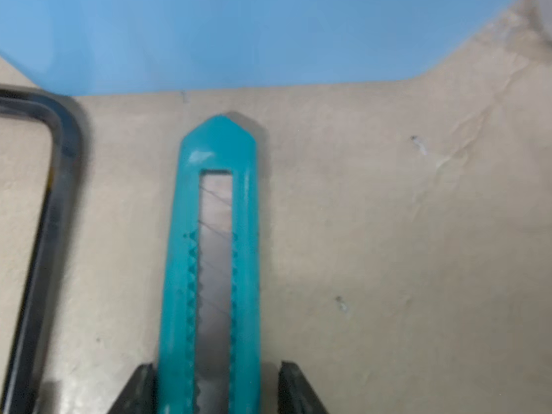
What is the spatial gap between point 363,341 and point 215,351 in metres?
0.04

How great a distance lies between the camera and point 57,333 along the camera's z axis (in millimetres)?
93

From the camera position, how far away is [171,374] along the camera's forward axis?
0.281 feet

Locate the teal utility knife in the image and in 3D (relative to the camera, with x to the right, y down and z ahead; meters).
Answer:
[215, 255], at (-0.019, 0.014, 0.102)

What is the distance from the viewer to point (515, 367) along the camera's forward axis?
112 mm

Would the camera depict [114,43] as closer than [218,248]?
Yes

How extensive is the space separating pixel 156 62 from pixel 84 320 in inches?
2.94

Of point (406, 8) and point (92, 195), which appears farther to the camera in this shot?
point (92, 195)

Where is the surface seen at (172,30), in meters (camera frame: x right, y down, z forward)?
(-0.023, -0.037, 0.071)

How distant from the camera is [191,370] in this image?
88 mm

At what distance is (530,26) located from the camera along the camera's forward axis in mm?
125

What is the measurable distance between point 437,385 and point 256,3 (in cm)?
10.8

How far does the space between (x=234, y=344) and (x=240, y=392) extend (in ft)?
0.04

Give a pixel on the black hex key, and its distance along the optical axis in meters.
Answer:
(51,235), 0.091 meters

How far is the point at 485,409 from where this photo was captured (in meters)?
0.11

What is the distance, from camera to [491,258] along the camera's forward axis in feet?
0.38

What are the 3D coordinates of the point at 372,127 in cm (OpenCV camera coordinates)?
(3.0, -2.4, 11.4)

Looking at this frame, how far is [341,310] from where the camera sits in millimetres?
106

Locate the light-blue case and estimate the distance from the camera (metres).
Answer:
(210, 9), 0.065 metres

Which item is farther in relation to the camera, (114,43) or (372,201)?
(372,201)
